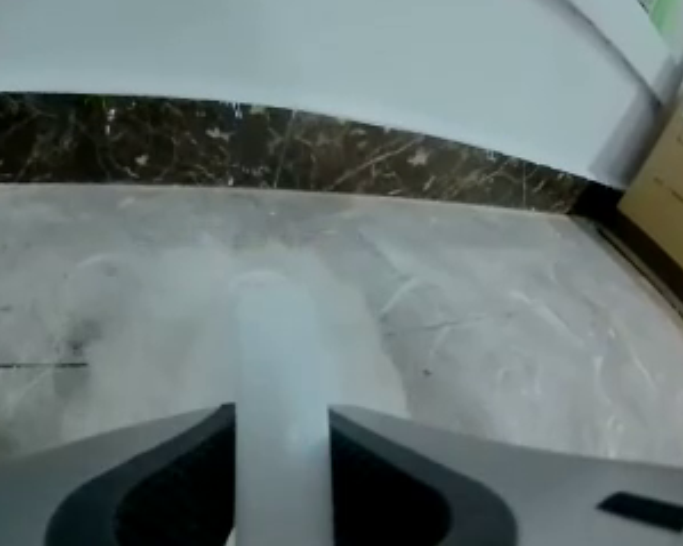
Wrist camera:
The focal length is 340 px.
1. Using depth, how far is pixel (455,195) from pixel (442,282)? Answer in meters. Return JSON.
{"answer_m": 0.215}
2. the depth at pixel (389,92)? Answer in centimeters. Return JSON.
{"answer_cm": 36.2}
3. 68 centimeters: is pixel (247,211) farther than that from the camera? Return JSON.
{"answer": false}
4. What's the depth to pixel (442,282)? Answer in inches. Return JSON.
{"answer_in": 14.5}
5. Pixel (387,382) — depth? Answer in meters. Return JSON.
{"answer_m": 0.252}
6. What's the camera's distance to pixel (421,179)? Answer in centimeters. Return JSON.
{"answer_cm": 47.1}
